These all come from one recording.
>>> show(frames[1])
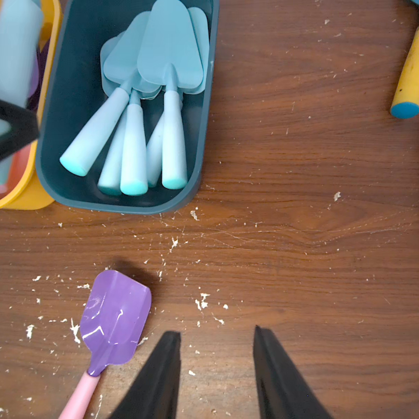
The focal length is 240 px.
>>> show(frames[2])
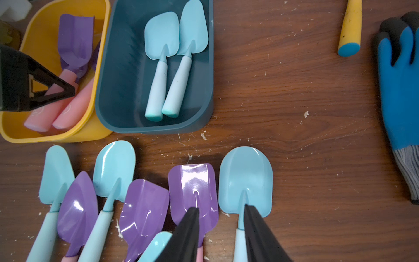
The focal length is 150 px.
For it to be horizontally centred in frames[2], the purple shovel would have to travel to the right.
